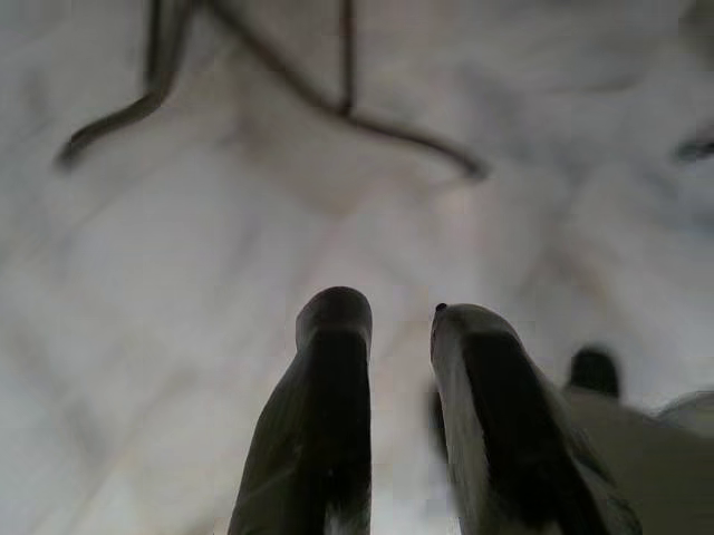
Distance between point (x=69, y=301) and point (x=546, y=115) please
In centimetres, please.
approx 85.9 cm
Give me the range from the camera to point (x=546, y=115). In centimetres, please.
Maybe 79.3 cm.
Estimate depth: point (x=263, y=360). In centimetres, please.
I'd say 66.8 cm.
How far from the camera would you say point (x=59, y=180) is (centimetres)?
That's 79.7 cm.
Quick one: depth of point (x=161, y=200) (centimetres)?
It's roughly 78.4 cm from the lens.
